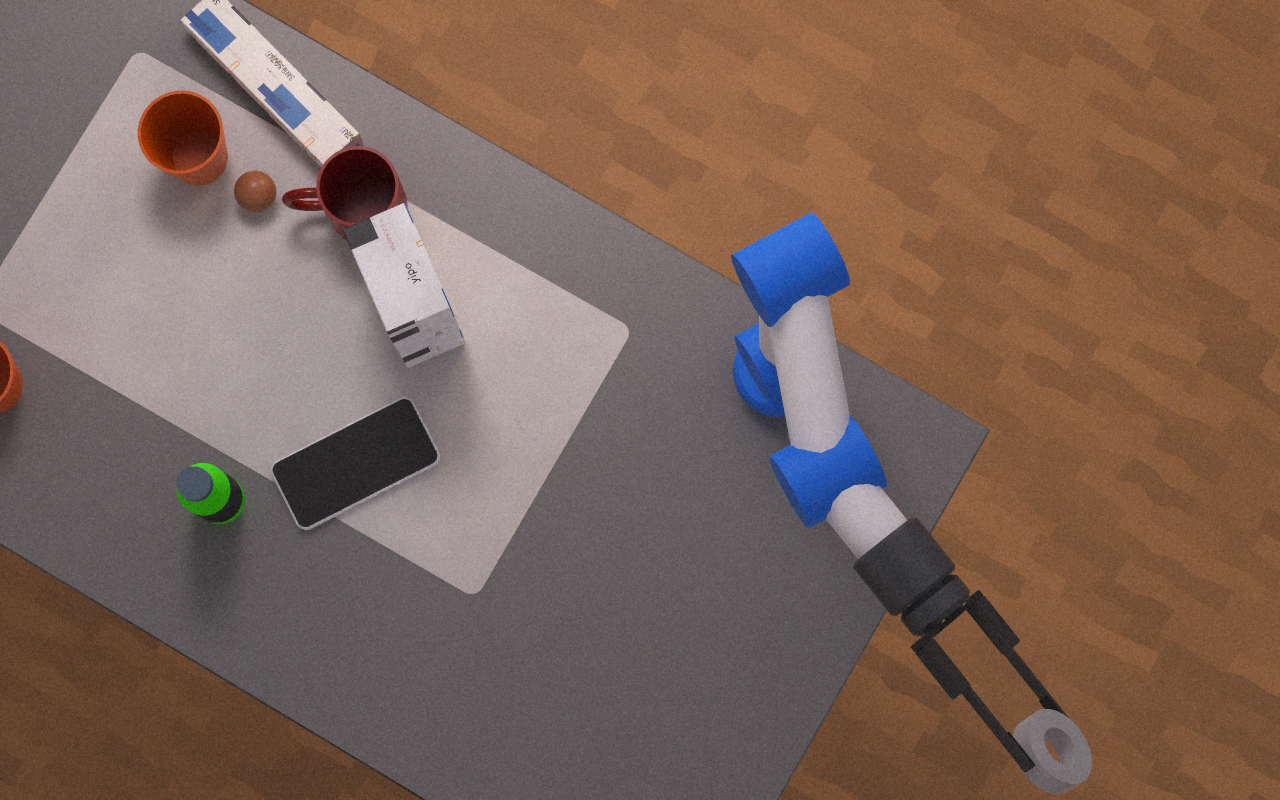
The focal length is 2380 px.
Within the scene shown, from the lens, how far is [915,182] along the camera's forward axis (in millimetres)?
2921

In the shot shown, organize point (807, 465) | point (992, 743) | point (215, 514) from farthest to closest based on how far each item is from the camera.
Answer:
point (992, 743), point (215, 514), point (807, 465)

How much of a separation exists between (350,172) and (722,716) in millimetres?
620

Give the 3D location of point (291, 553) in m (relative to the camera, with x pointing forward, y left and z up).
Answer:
(2.214, 0.325, -0.143)

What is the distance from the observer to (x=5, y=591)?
2.846 meters

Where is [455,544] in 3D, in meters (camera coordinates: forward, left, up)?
(2.214, 0.172, -0.135)

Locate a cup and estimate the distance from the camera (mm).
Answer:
[184, 137], 2269 mm

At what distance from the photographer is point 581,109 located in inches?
115.55

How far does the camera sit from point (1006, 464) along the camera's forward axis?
2.869 metres

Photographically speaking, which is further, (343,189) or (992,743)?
(992,743)

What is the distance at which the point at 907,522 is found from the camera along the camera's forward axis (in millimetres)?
1868

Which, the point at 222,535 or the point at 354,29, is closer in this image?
the point at 222,535

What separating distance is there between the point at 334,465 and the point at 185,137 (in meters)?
0.349

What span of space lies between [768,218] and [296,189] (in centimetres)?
86.5

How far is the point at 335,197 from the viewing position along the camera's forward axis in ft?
7.414

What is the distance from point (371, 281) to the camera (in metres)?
2.070

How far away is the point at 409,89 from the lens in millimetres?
2939

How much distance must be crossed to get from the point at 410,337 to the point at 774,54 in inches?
38.75
